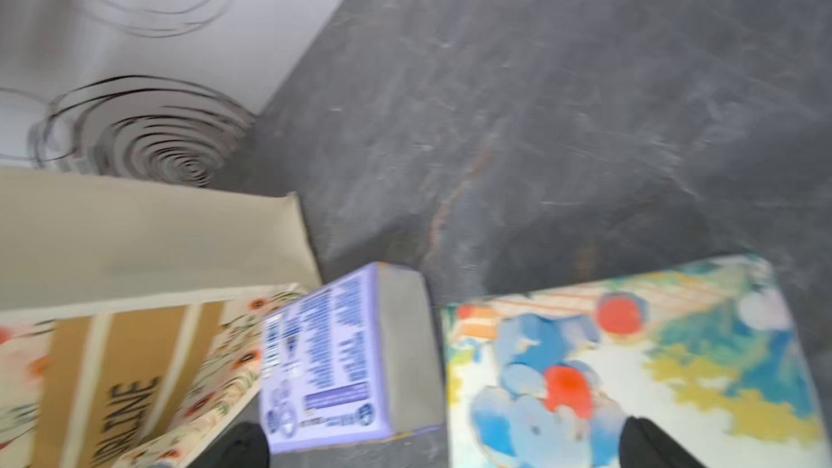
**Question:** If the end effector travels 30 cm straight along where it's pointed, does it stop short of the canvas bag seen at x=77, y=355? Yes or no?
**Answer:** No

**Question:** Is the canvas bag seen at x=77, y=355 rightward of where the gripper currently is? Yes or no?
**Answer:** No

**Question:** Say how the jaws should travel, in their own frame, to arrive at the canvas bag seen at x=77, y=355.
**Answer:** Left 24.2 cm, down 9.5 cm, forward 12.2 cm

